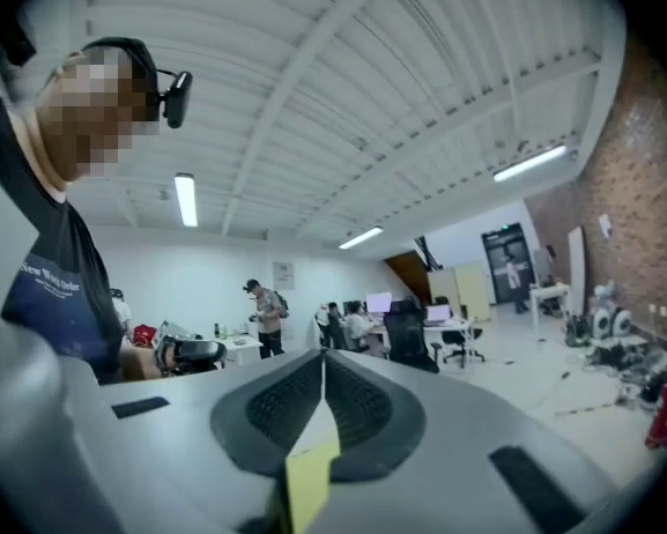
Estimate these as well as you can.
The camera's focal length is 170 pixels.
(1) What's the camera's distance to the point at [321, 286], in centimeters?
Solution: 429.5 centimeters.
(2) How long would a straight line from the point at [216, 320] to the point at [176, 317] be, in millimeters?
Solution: 731 millimeters.
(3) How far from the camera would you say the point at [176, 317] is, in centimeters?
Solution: 231.2 centimeters.
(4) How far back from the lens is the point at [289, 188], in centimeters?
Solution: 248.8 centimeters.
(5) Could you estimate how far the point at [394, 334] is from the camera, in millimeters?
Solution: 2030 millimeters.
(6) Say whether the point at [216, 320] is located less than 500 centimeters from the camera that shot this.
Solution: Yes.
